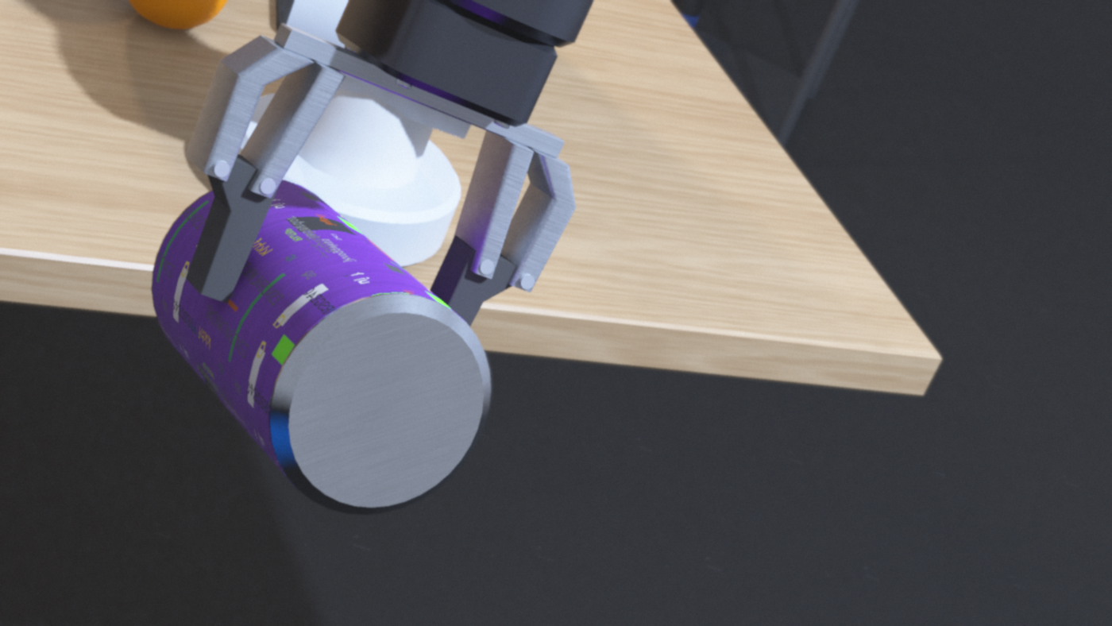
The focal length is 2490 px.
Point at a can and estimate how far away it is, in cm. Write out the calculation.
Location: (330, 356)
Edges: (234, 415), (404, 269)
Size in the image = √((404 − 234)² + (415 − 269)²) = 224 px
Real size ≈ 6.4 cm
Depth = focal length × real size ÷ size in the image = 2490 × 6.4 ÷ 224 = 71.1 cm
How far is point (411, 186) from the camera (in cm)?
129.4
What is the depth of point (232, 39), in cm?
144.4
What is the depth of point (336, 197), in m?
1.25
